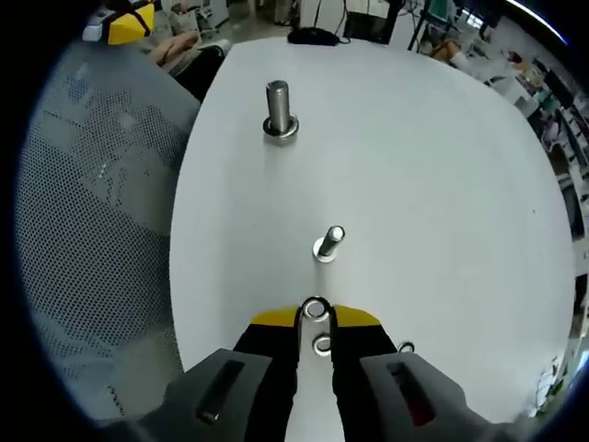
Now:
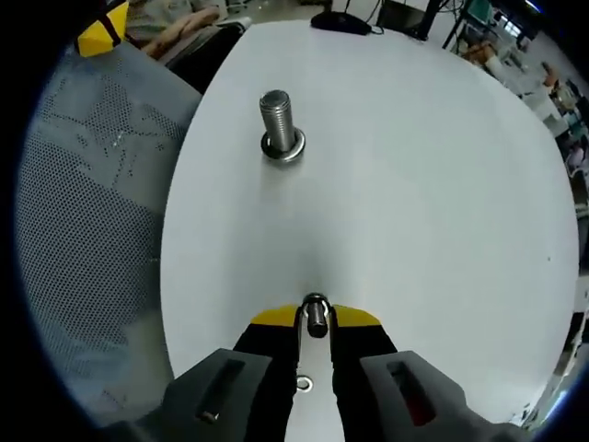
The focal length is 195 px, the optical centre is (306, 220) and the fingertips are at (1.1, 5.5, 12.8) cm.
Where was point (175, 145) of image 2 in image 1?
[178, 149]
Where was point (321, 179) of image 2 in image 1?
[314, 164]
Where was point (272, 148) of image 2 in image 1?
[273, 129]
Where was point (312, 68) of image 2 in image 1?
[294, 73]
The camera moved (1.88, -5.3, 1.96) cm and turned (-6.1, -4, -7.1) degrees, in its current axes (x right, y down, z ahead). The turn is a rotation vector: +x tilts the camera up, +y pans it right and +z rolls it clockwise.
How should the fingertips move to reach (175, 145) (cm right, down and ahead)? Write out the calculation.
Same point in image 1: (178, 149)
Lens distortion: too large to triangulate
Depth: about 18.6 cm
Right of the camera: about -16.1 cm
Down from the camera: about -9.1 cm
Offset = (right, down, depth) - fingertips = (-16.1, -9.1, 18.6) - (1.1, 5.5, 12.8) = (-17.2, -14.6, 5.8) cm
Between the fingers? no
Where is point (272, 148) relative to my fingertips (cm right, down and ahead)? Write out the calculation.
Same point in image 1: (273, 129)
Lens distortion: too large to triangulate
Depth: about 14.8 cm
Right of the camera: about -2.7 cm
Down from the camera: about -5.8 cm
Offset = (right, down, depth) - fingertips = (-2.7, -5.8, 14.8) - (1.1, 5.5, 12.8) = (-3.8, -11.3, 2.0) cm
Between the fingers? no
